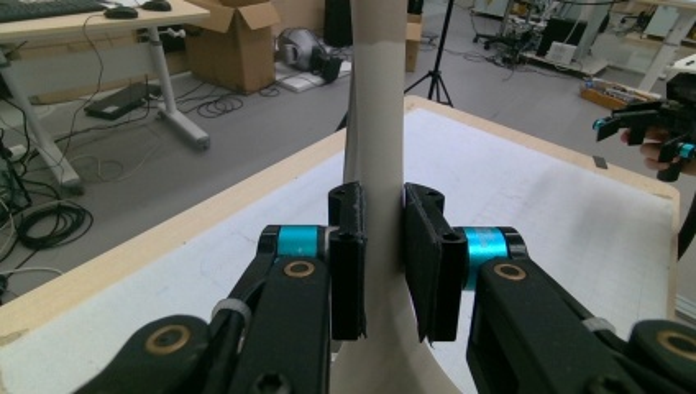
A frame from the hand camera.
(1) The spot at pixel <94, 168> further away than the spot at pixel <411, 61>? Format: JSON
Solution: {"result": false}
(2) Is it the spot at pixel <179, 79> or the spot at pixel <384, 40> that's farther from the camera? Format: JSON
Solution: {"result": "spot at pixel <179, 79>"}
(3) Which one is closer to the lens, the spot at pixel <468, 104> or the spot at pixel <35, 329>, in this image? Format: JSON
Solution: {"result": "spot at pixel <35, 329>"}
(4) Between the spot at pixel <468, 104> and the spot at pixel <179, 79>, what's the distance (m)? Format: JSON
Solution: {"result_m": 2.03}
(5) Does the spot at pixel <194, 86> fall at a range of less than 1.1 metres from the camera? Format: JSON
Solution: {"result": false}
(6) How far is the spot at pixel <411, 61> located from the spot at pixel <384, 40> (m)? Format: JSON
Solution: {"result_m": 3.03}
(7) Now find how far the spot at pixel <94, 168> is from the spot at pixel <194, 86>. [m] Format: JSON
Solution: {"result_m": 0.99}
